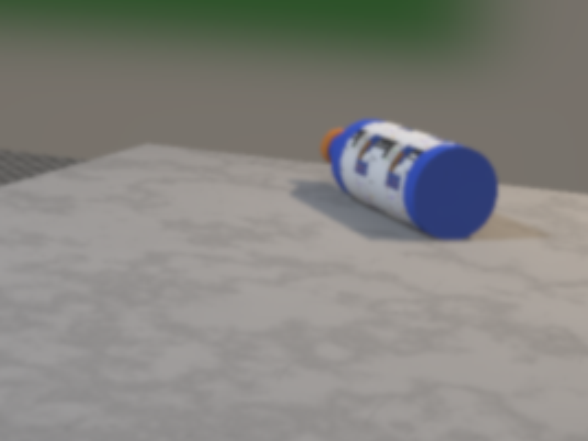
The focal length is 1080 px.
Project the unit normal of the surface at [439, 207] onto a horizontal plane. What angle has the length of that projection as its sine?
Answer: 90 degrees
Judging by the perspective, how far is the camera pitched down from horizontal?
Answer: 12 degrees
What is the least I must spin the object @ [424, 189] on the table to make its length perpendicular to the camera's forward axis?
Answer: 69 degrees
